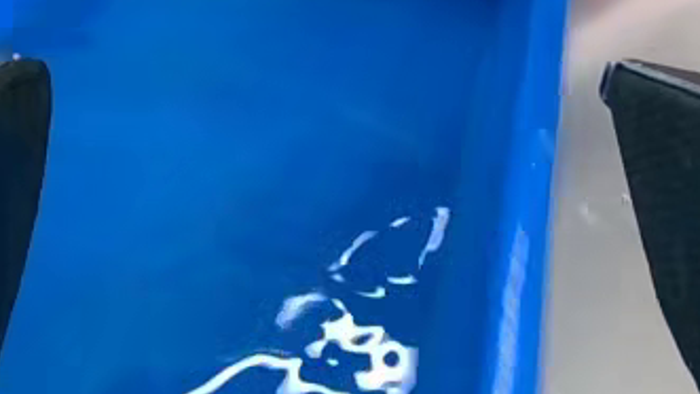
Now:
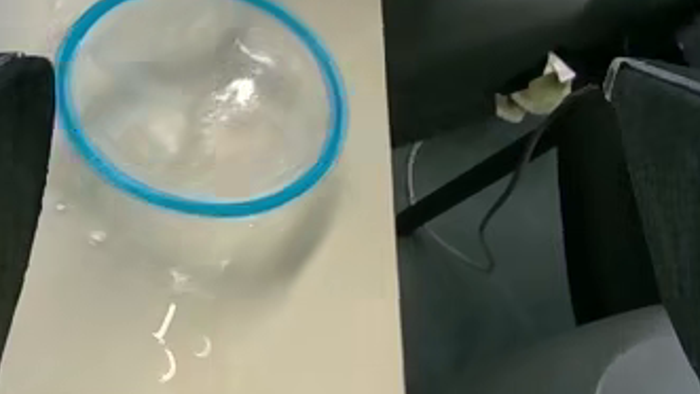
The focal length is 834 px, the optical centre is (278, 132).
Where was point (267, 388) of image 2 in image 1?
out of view
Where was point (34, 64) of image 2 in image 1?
on the gripper
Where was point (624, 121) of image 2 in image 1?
on the gripper
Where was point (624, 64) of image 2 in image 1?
on the gripper
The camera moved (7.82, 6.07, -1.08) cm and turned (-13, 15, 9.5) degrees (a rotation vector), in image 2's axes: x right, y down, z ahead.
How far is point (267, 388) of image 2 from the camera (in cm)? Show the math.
Same point in image 1: out of view, so can't triangulate
Estimated depth ≈ 21.3 cm
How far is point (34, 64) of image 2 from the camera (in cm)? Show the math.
Same point in image 1: it moves with the camera, so can't triangulate
Estimated depth ≈ 9.3 cm
